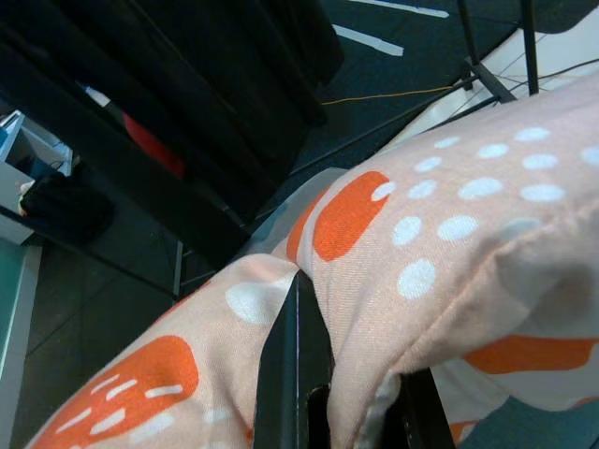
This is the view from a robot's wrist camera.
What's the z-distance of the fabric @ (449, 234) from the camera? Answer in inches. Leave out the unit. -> 2.4
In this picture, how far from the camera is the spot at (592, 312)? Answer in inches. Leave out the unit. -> 2.8
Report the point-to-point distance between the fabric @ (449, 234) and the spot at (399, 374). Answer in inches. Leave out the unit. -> 0.9
